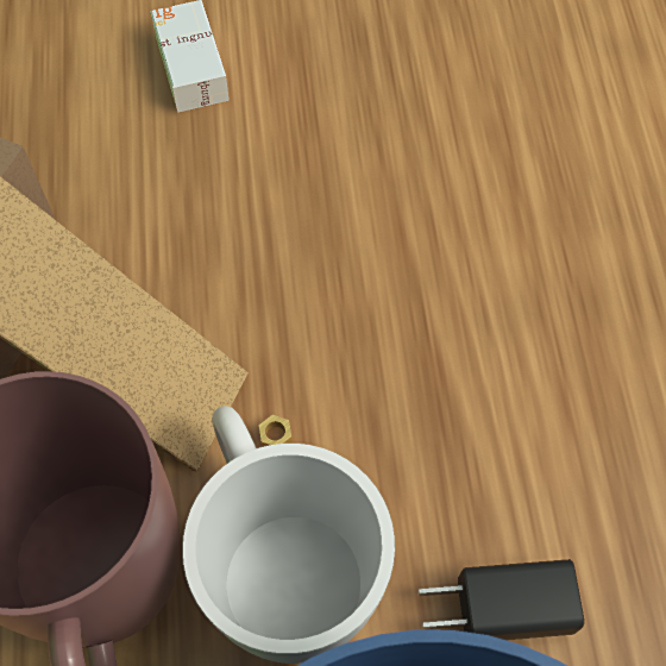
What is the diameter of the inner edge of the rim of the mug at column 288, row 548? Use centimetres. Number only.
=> 6.3
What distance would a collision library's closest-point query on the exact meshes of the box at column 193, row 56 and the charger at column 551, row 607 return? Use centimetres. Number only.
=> 25.8
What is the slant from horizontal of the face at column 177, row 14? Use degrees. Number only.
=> 0
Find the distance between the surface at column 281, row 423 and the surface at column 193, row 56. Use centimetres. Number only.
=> 19.1
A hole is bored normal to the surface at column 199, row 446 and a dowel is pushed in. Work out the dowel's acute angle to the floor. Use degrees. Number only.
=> 45
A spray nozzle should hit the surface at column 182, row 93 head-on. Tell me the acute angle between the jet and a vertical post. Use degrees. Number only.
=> 90
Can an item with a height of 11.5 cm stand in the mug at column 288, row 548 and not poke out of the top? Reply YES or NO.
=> NO
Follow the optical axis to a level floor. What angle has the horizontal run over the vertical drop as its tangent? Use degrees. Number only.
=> 26
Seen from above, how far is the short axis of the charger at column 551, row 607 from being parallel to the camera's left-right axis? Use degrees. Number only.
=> 84
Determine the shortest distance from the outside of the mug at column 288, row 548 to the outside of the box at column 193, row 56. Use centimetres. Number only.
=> 17.7
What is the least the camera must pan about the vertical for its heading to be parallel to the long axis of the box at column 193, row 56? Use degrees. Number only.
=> 18
